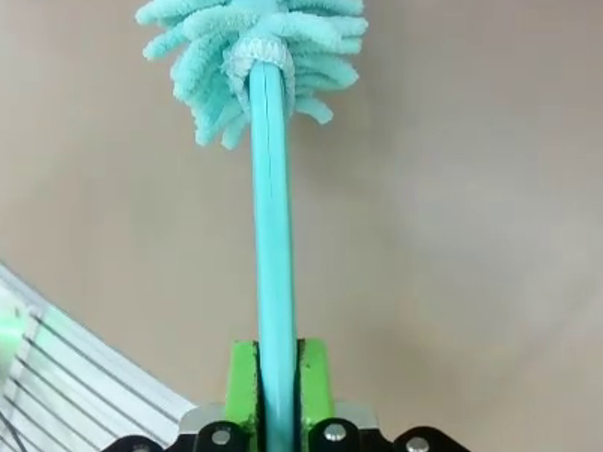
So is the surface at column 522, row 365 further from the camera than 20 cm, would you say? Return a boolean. True
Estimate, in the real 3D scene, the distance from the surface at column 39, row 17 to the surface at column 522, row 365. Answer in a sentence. The actual distance between the surface at column 39, row 17 and the surface at column 522, row 365 is close to 44.8 cm.
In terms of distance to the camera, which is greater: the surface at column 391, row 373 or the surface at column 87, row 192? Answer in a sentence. Looking at the surface at column 391, row 373 and the surface at column 87, row 192, the one further back is the surface at column 87, row 192.
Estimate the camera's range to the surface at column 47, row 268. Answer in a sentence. From the viewpoint of this photo, the surface at column 47, row 268 is 40.3 cm away.
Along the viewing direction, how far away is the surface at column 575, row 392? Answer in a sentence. The surface at column 575, row 392 lies at roughly 28.7 cm from the camera.
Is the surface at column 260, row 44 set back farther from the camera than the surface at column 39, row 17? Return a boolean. False
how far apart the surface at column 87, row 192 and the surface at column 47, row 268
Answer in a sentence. Measured point to point, the surface at column 87, row 192 and the surface at column 47, row 268 are 7.3 cm apart.
